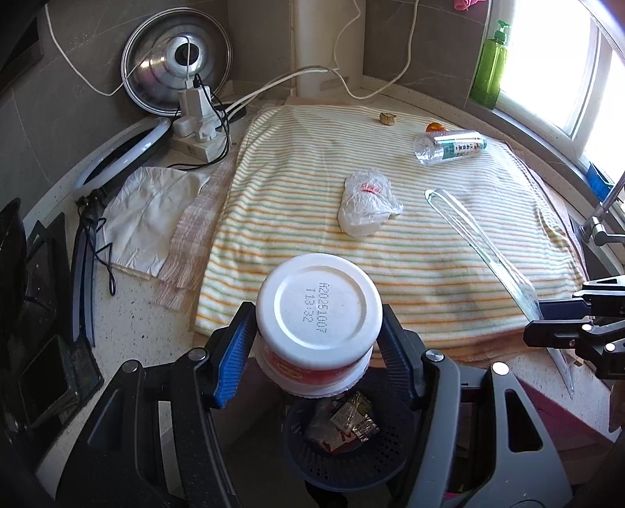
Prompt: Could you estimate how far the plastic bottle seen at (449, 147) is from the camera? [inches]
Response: 12.1 in

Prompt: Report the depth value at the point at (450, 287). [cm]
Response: 21.0 cm

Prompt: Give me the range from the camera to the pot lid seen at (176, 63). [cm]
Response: 35.4 cm

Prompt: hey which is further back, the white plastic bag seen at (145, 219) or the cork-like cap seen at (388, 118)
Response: the cork-like cap

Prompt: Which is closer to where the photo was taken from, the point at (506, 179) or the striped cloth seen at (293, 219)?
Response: the striped cloth seen at (293, 219)

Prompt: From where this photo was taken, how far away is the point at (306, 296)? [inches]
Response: 4.0 in

